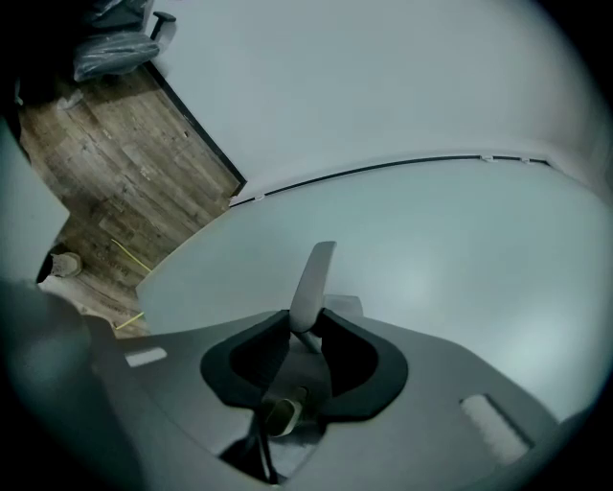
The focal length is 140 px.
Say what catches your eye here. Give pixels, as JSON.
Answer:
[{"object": "glass door", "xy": [441, 259]}]

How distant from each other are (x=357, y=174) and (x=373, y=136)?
0.266 m

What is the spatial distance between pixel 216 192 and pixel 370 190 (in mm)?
988

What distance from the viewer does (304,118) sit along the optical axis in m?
0.642

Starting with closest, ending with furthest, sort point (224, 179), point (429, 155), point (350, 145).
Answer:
point (429, 155) → point (350, 145) → point (224, 179)

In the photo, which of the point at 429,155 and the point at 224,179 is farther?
the point at 224,179

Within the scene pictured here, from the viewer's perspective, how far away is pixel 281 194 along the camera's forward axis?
787mm

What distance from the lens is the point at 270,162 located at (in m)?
0.894

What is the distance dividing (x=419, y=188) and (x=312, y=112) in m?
0.643

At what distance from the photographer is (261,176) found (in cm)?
98.4

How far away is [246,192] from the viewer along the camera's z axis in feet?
3.213

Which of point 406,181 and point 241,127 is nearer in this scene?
point 406,181

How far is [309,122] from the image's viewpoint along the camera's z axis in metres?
0.656

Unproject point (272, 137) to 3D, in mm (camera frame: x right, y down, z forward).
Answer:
(-217, -648, 756)

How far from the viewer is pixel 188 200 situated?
74.1 cm

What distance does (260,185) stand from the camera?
940 millimetres

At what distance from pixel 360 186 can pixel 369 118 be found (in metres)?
0.398

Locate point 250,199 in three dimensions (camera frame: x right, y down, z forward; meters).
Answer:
(-0.386, -0.293, 0.912)
